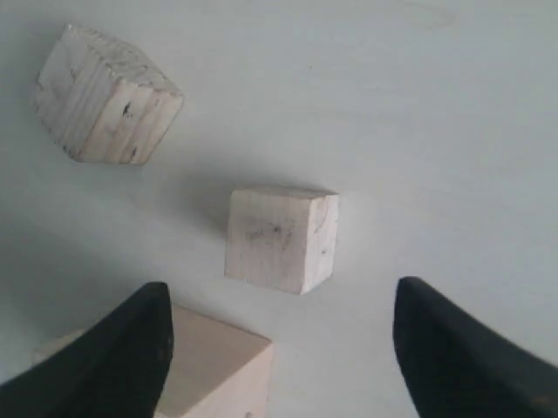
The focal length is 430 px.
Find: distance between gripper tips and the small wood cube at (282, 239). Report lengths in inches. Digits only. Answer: 2.4
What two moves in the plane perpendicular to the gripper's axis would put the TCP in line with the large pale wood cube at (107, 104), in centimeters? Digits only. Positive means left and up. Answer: (8.3, 4.0)
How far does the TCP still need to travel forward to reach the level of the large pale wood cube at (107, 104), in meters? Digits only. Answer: 0.113
